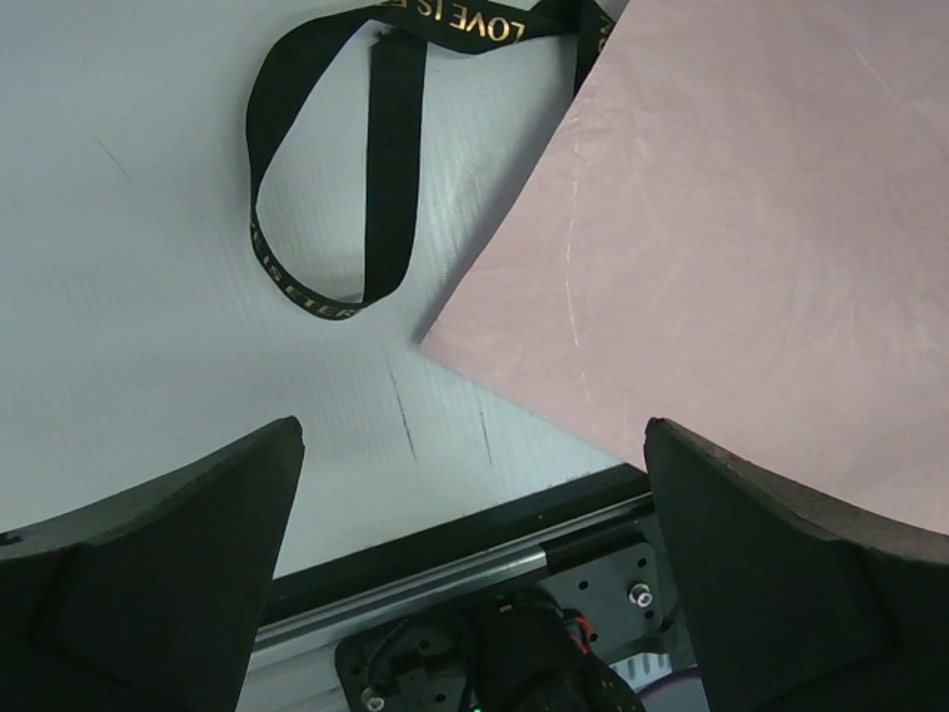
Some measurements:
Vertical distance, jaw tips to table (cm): 14.1
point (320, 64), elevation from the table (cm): 0.0
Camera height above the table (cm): 27.9
